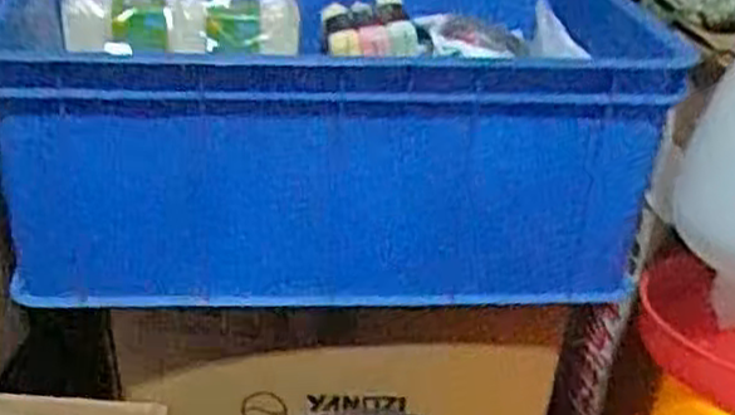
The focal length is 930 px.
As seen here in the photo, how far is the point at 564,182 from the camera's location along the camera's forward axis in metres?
0.837

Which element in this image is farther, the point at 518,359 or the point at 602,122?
the point at 518,359

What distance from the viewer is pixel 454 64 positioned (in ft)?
2.523

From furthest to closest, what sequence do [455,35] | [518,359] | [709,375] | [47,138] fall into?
[455,35] → [518,359] → [709,375] → [47,138]

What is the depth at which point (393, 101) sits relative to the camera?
2.550ft

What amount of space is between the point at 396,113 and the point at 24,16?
38.9cm

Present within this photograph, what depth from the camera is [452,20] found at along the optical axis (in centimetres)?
105.6

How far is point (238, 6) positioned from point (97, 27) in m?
0.165

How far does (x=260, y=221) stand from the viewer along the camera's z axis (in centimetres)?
82.5

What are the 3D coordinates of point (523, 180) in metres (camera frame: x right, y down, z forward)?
(0.138, -0.023, 0.836)

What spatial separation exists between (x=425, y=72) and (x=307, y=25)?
345 mm

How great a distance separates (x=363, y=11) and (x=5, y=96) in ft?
1.509

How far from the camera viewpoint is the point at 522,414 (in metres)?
0.966

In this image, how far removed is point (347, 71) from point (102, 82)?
0.622 feet

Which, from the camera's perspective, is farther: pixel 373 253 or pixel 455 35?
pixel 455 35

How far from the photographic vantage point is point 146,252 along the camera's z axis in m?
0.818

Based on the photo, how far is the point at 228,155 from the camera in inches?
30.96

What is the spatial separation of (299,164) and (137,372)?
0.307 meters

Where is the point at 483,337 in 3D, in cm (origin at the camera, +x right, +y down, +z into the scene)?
(11.4, 13.0, 92.2)

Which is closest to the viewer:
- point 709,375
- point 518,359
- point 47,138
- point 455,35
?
point 47,138

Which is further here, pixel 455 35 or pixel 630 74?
pixel 455 35

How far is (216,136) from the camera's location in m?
0.774

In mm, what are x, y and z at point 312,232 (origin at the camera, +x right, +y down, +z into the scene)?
(-51, 22, 840)
